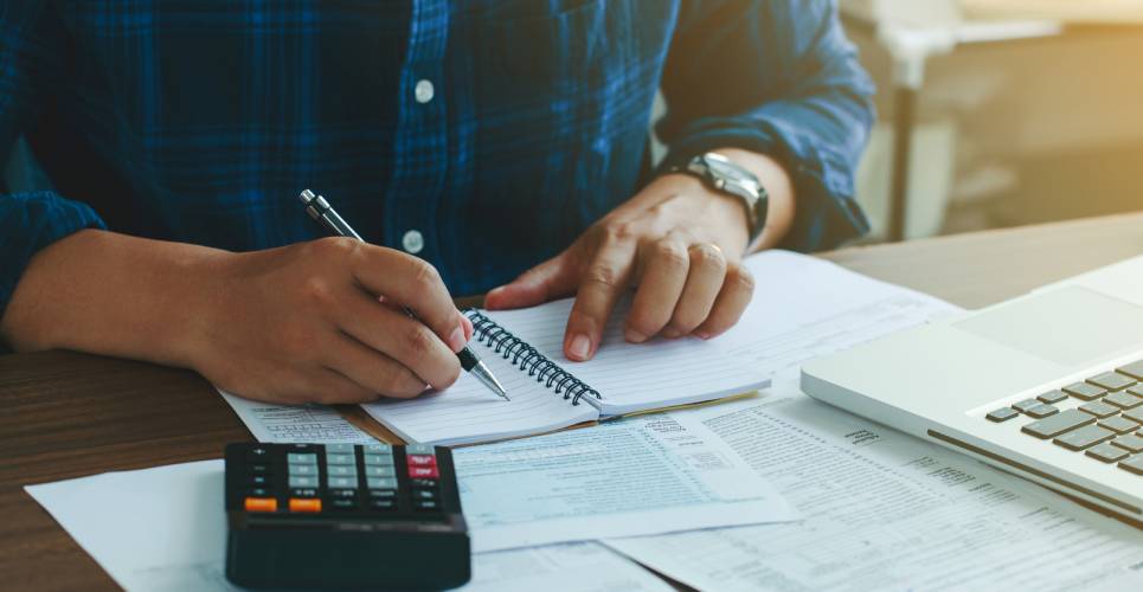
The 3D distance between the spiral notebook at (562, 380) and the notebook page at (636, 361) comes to 0.051 metres.
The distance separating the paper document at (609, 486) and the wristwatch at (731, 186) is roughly 0.314 metres.
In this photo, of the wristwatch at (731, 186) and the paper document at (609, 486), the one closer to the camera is the paper document.
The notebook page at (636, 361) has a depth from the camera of 0.816 metres.
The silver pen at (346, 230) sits 0.811 metres from the camera.
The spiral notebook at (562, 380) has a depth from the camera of 0.778 metres.
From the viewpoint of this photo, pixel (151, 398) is 0.775 metres away.
